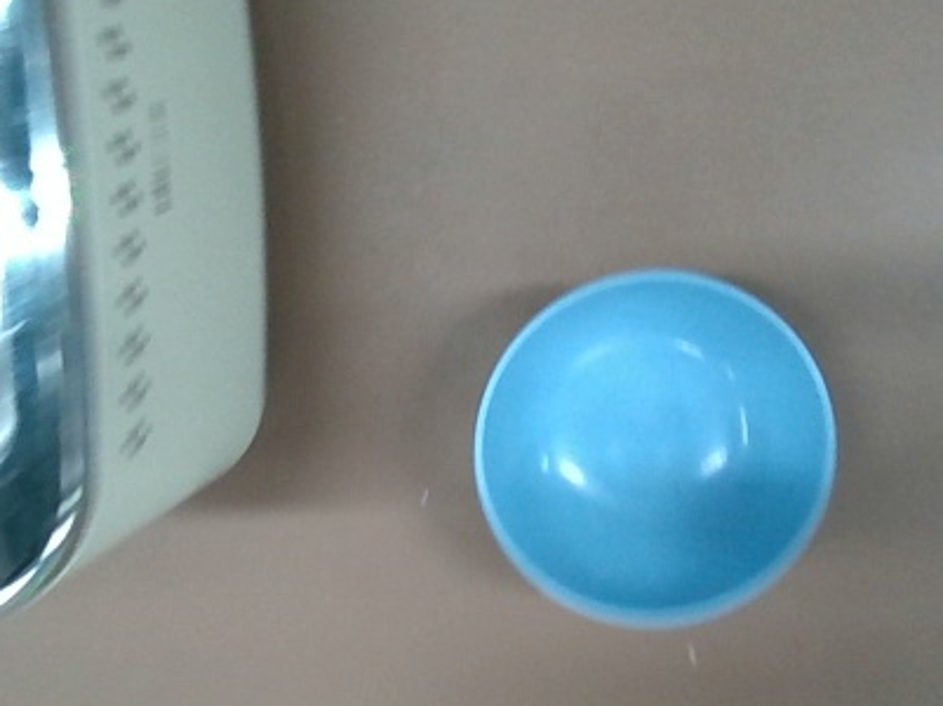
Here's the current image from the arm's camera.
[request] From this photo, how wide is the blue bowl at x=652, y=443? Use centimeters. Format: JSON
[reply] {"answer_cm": 13.6}
